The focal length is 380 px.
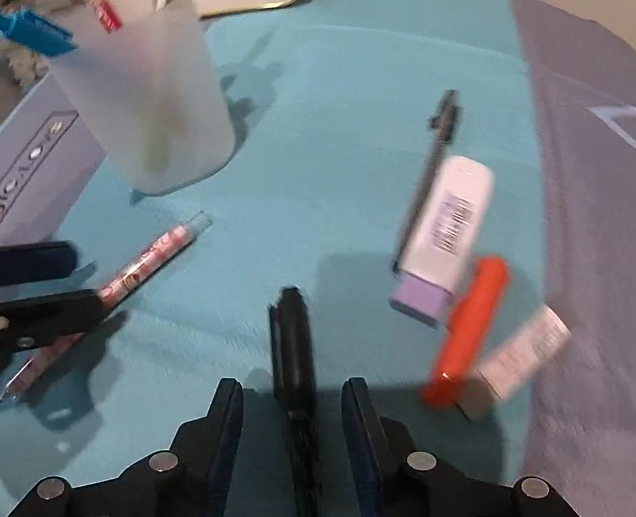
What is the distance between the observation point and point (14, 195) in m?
0.204

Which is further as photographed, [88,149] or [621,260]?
[88,149]

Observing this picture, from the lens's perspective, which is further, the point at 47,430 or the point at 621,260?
the point at 621,260

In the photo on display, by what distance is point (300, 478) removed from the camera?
0.115 m

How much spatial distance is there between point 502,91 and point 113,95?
0.222 m

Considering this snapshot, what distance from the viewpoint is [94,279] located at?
16.6cm

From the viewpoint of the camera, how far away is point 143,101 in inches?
5.41

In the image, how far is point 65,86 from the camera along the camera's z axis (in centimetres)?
12.2

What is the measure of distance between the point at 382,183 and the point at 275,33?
0.560ft

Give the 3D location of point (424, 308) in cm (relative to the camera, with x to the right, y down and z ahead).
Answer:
(4.0, 1.8, 14.0)

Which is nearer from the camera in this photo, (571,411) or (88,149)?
(571,411)

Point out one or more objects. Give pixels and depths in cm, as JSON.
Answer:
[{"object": "black marker pen", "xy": [295, 355], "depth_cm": 13.2}]

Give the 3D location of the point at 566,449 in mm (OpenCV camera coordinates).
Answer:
(100, 72, 114)

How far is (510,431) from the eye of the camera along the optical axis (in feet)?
0.397

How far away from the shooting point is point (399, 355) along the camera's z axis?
140 mm

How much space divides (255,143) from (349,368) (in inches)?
5.05

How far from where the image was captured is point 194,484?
0.210 ft

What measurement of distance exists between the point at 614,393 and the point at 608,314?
3.7 cm
